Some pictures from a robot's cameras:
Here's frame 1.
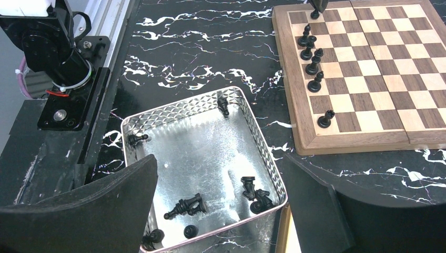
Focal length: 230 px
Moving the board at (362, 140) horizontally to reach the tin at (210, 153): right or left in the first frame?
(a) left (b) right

(a) left

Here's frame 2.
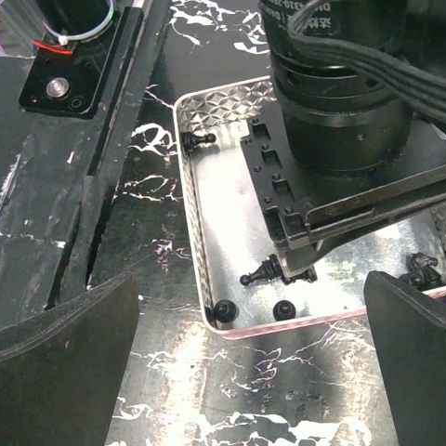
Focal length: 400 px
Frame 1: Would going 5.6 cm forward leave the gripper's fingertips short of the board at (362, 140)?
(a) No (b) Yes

(b) Yes

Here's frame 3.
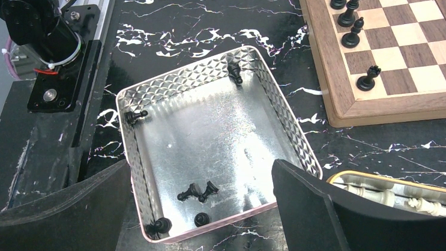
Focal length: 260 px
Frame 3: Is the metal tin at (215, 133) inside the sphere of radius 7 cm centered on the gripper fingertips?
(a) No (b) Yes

(a) No

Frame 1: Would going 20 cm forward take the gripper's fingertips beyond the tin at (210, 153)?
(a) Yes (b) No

(a) Yes

